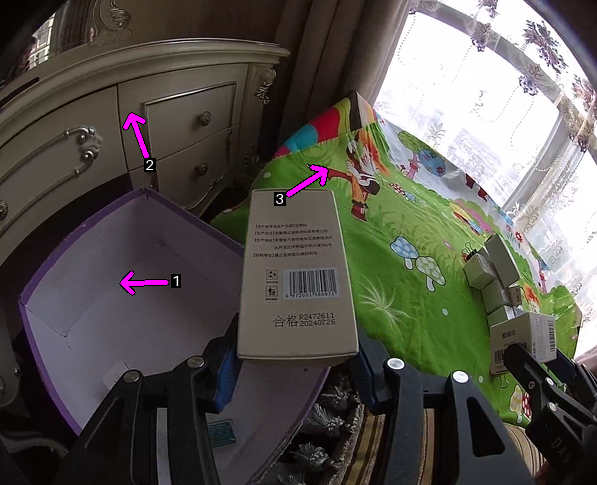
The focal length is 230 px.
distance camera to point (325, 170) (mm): 325
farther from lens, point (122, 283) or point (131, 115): point (122, 283)
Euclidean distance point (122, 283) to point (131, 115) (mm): 250
